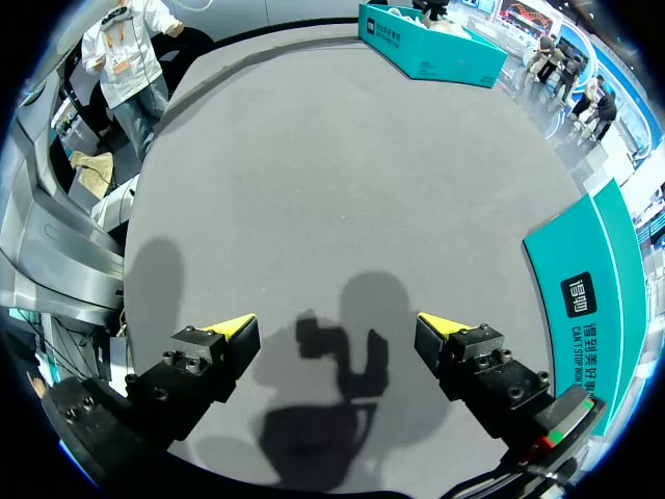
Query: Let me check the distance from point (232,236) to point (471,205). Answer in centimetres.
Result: 31.7
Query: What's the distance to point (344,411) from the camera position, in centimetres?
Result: 17.7
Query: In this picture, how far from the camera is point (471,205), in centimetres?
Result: 26.2
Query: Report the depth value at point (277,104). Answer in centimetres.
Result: 34.4
